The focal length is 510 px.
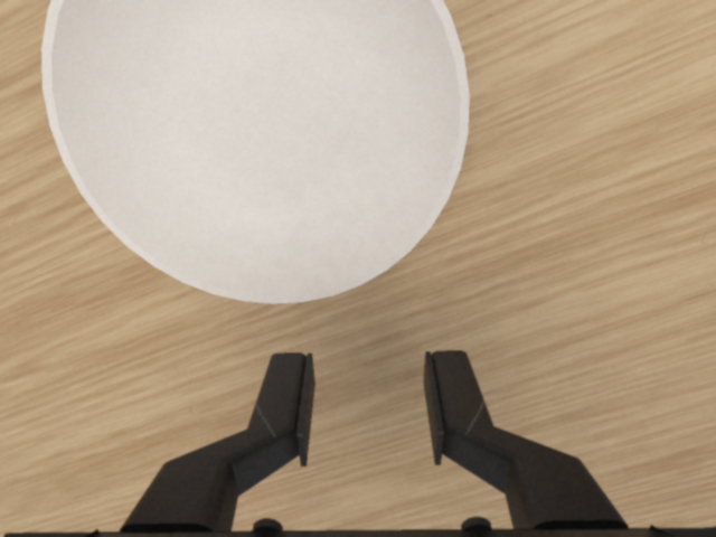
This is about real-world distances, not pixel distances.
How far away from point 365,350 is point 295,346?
0.035 meters

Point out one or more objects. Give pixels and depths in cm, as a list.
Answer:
- bowl (260,133): 19.7 cm

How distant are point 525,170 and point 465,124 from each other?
0.050 m

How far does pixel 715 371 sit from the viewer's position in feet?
0.856

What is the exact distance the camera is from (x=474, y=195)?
213 millimetres

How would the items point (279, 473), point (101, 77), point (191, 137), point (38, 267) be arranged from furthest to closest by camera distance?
1. point (279, 473)
2. point (38, 267)
3. point (191, 137)
4. point (101, 77)

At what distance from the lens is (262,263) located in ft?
0.692

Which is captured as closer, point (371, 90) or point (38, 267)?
point (371, 90)

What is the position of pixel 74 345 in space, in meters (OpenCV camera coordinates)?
(-0.142, 0.038, 0.254)

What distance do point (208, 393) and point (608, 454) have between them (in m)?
0.228

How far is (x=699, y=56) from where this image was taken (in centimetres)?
18.6

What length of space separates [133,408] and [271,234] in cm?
13.9

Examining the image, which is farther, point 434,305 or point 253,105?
point 434,305

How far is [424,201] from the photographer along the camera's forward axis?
189 mm

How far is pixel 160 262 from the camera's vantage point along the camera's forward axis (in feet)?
0.649

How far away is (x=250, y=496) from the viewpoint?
1.022 feet

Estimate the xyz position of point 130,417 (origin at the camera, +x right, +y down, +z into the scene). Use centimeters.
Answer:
(-12.5, 8.2, 27.9)

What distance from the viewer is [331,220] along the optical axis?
0.689 feet
